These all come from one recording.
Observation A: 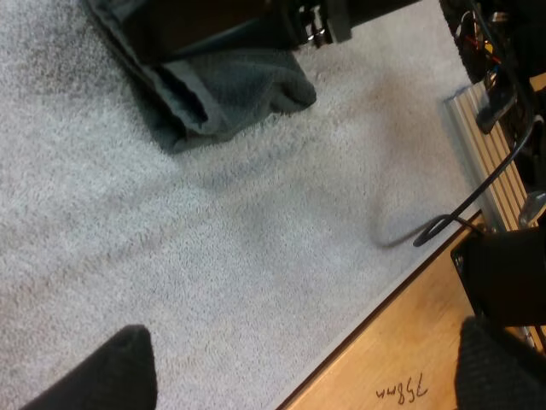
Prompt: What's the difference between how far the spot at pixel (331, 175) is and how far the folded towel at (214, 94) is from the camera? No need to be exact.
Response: 8cm

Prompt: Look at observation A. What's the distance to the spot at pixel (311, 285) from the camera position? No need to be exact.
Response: 39cm

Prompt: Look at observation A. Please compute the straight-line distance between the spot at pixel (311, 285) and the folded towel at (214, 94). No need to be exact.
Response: 16cm

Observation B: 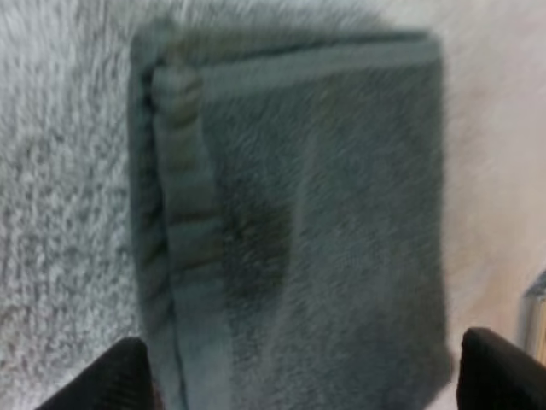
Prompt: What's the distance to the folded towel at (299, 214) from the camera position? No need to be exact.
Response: 18cm

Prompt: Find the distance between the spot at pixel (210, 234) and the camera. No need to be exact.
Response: 15cm

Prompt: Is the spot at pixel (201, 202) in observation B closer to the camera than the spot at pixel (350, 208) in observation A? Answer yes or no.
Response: Yes

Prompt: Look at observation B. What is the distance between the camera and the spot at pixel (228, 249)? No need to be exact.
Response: 15cm

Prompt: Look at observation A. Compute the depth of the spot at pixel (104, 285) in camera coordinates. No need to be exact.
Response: 29cm

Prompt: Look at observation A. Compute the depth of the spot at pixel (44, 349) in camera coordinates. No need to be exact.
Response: 27cm

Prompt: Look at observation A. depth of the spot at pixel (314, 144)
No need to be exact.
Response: 42cm

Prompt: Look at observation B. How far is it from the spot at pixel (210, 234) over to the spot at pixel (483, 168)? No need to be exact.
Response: 21cm

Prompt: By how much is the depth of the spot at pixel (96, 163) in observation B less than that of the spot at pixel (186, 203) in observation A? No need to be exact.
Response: 21cm

